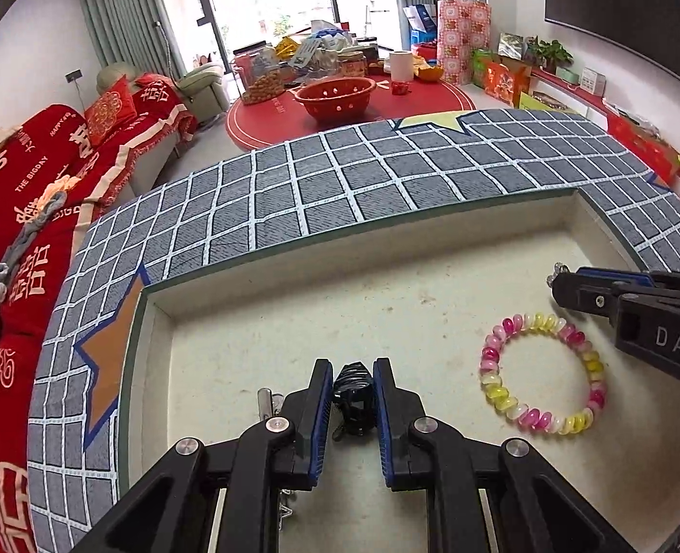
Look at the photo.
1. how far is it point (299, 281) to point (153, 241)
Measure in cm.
17.7
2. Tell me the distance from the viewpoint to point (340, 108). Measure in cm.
55.0
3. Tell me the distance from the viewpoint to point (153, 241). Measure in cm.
24.2
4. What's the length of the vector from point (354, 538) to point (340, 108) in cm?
65.0
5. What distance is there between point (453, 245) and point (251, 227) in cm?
14.7
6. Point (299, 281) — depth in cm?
16.5
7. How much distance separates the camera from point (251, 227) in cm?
22.0
